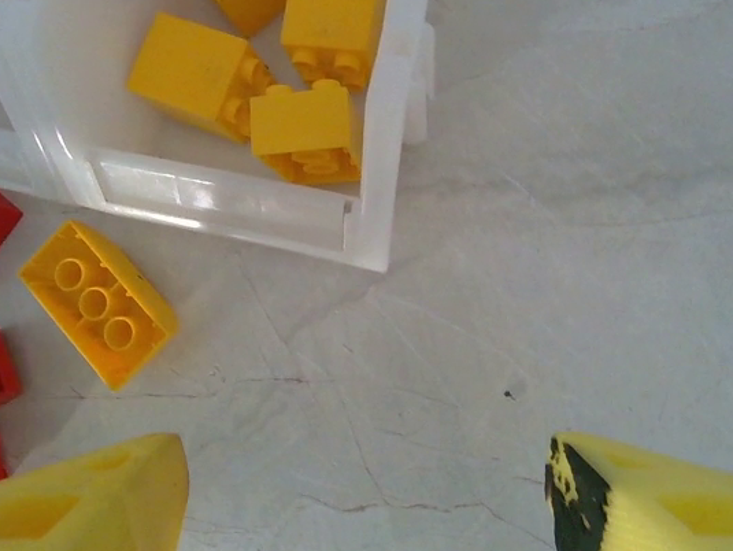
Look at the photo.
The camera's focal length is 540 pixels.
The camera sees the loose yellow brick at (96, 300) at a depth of 0.21 meters.
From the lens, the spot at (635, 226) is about 0.20 meters away.
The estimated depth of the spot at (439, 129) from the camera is 0.21 meters.
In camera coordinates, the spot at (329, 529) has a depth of 0.21 meters.
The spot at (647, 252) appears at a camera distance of 0.20 meters.
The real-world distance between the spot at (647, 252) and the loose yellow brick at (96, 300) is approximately 0.21 meters.
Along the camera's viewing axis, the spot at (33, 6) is 0.15 meters out.
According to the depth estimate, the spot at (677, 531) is 0.06 meters from the camera.
